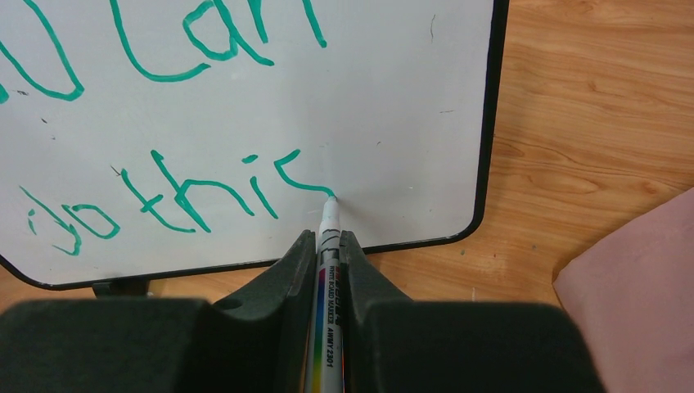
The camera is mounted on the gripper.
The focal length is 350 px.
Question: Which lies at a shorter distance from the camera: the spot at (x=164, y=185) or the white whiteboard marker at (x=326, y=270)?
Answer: the white whiteboard marker at (x=326, y=270)

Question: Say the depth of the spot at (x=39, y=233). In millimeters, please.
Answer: roughly 219 millimeters

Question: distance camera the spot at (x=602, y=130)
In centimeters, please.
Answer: roughly 24.7 centimeters

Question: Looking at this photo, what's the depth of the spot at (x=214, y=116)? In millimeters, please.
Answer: roughly 171 millimeters

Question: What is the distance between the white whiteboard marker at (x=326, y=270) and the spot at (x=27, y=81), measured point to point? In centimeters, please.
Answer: roughly 16.9 centimeters

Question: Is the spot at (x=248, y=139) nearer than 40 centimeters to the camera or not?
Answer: yep

